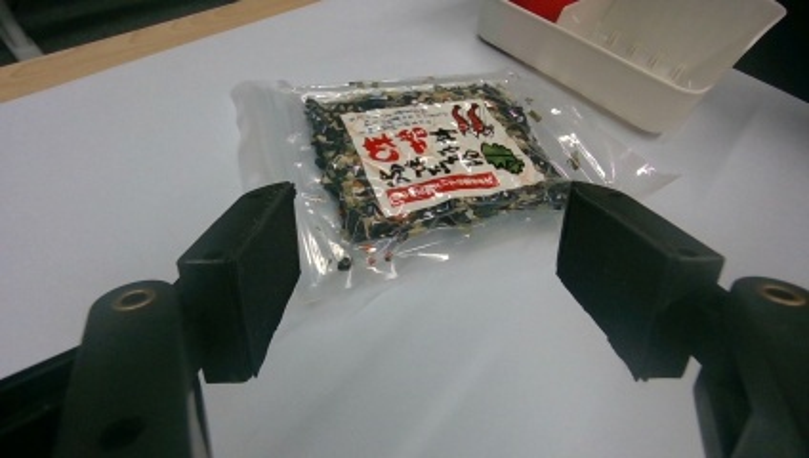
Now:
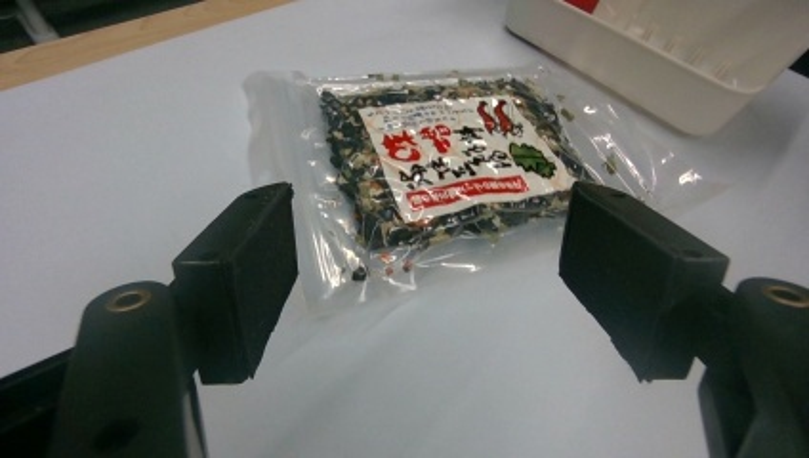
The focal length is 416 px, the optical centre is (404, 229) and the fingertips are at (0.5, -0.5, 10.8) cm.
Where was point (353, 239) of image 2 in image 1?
[338, 233]
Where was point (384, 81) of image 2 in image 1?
[364, 88]
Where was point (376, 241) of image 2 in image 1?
[359, 234]
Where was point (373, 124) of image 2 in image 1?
[354, 128]
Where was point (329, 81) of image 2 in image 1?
[312, 88]
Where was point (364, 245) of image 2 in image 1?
[348, 238]
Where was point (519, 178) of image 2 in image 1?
[491, 174]
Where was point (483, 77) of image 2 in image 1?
[457, 83]
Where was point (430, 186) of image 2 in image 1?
[408, 183]
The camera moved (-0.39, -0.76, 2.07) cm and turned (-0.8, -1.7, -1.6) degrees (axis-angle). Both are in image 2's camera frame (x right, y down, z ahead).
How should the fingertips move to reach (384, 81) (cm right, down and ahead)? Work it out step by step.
Same point in image 1: (364, 88)
Lens distortion: small
Without the rotation = (364, 88) rotated by (0.8, 1.7, 1.6) degrees = (380, 81)
Parallax in x = 380 - 384 = -4 px, too small to triangulate
Estimated depth ≈ 31.0 cm
Right of the camera = (x - centre x) * depth / focal length = (384 - 404) * 31.0 / 416 = -1.5 cm
Down from the camera = (y - centre y) * depth / focal length = (81 - 229) * 31.0 / 416 = -11.0 cm
From the fingertips = (right, down, depth) - fingertips = (-1.5, -11.0, 31.0) - (0.5, -0.5, 10.8) = (-2.0, -10.5, 20.2) cm
Is that point where the fingertips would close? no
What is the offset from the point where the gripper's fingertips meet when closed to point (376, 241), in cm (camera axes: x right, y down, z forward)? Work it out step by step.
Same point in image 1: (359, 234)
Lens distortion: small
Without the rotation = (359, 234) rotated by (0.8, 1.7, 1.6) degrees = (371, 227)
Parallax in y = 227 - 241 = -14 px
Pixels from centre = 227 - 229 = -2 px
Depth = (focal length * move down - pixels from centre * move ahead) / parallax = (416 * (-0.76) - (-2) * 2.07) / (-14) = (-316.16 - (-4.14)) / (-14) = -312.02 / (-14) = 22.3 cm
Right of the camera = (x - centre x) * depth / focal length = (376 - 404) * 22.3 / 416 = -1.5 cm
Down from the camera = (y - centre y) * depth / focal length = (241 - 229) * 22.3 / 416 = 0.6 cm
From the fingertips = (right, down, depth) - fingertips = (-1.5, 0.6, 22.3) - (0.5, -0.5, 10.8) = (-2.0, 1.1, 11.5) cm
Is that point where the fingertips would close? no
